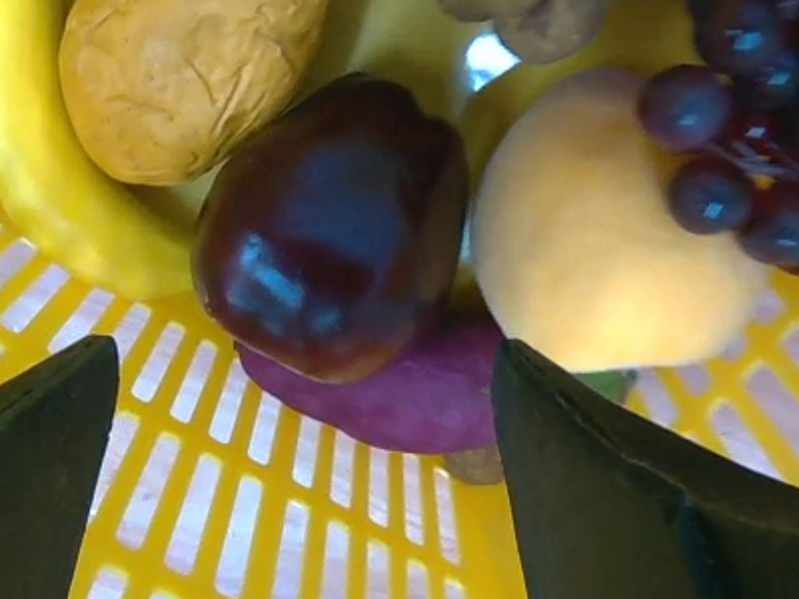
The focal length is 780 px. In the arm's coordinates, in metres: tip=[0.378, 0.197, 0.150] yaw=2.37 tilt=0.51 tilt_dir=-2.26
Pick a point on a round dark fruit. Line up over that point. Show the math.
Round dark fruit: at (332, 226)
Spot straight below the gripper: (319, 256)
Error right in the image ≈ 0.003 m
Error up in the image ≈ 0.007 m
Image right, in the arm's axes = (cos(yaw), sin(yaw)) = (cos(2.37), sin(2.37)) = (-0.717, 0.697)
Image up, in the arm's axes = (-sin(yaw), cos(yaw)) = (-0.697, -0.717)
Move = error right * image right + error up * image up = 0.003 * (-0.717, 0.697) + 0.007 * (-0.697, -0.717) = (-0.007, -0.003) m
Target = tip + move = (0.378, 0.197) + (-0.007, -0.003) = (0.371, 0.194) m
Distance to move = sqrt((-0.007)^2 + (-0.003)^2) = 0.008 m
Lined up to begin with (within 0.02 m)? 0.008 < 0.02, so yes
